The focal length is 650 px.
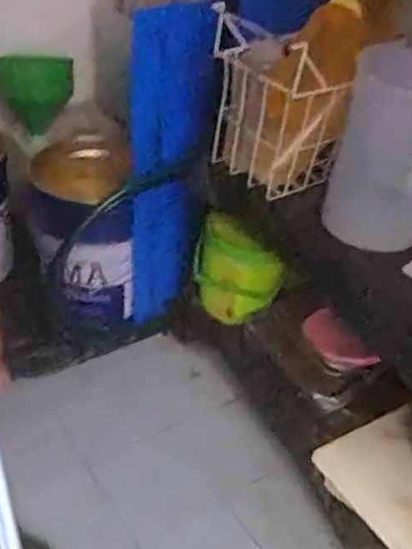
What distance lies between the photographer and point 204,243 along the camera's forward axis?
1.383m

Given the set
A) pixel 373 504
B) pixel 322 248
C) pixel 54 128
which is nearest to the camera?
pixel 373 504

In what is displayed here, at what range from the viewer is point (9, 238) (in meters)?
1.594

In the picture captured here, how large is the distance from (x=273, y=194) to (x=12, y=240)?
2.373 feet

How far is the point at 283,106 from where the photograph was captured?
3.477 feet

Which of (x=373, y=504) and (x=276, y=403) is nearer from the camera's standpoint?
(x=373, y=504)

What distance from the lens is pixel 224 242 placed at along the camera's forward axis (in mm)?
1357

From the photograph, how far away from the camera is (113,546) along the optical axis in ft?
3.780

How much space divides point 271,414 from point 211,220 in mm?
428

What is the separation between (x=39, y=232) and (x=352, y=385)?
83.2cm

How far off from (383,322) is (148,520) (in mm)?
572

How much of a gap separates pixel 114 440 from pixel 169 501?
6.81 inches

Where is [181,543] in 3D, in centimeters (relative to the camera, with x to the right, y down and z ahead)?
(-4.5, 50.5, 118.2)

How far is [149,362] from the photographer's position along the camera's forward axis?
1464 mm

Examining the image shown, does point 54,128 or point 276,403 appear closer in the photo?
point 276,403

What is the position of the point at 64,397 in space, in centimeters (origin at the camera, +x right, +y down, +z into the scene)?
(-29.9, 26.0, 134.1)

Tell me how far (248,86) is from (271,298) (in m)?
0.440

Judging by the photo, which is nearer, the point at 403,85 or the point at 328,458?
the point at 403,85

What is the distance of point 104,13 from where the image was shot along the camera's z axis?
1.641 m

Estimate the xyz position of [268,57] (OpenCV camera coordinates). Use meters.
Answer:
(0.106, -0.377, 1.178)

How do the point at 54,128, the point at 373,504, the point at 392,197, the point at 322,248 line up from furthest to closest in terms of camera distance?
the point at 54,128, the point at 322,248, the point at 373,504, the point at 392,197

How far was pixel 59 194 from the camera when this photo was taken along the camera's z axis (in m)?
1.620

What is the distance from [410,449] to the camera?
123.4 cm
